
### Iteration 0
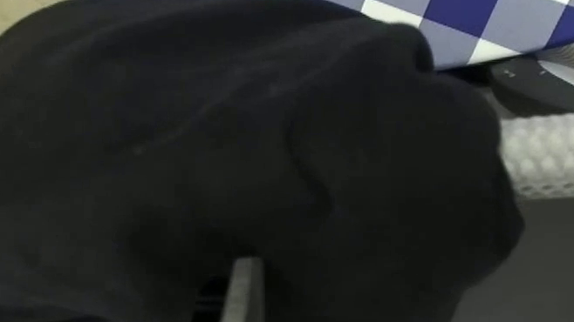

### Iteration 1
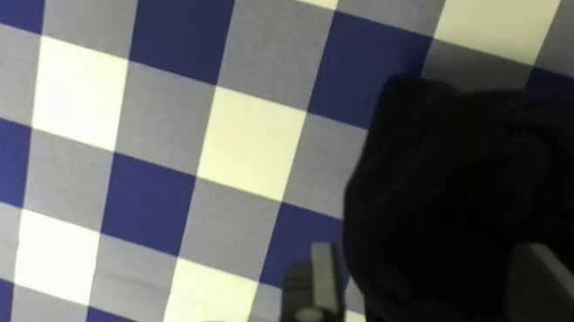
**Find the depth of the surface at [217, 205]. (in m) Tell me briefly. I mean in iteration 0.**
Somewhere near 0.141 metres.

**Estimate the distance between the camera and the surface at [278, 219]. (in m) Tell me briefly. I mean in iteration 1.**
Depth: 0.295 metres.

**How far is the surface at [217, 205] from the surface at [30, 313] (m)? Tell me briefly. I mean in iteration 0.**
Just about 0.067 metres.

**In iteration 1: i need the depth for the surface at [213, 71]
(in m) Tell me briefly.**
The camera is 0.280 metres from the surface at [213, 71].

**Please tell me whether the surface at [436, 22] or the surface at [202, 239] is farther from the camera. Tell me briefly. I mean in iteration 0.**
I think the surface at [436, 22].

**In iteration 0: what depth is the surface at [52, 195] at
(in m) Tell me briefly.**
Close to 0.147 metres.

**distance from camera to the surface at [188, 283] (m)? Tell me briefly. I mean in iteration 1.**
Close to 0.315 metres.

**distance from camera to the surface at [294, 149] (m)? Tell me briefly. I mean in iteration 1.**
The depth is 0.284 metres.

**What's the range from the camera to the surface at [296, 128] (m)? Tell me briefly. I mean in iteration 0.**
It's roughly 0.139 metres from the lens.

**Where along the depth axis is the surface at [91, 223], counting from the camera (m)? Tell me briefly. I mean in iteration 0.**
It's 0.145 metres away.

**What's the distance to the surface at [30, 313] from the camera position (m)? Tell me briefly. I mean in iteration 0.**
About 0.169 metres.

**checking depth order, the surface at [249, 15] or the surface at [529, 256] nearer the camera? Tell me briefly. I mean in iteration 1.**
Looks like the surface at [529, 256].

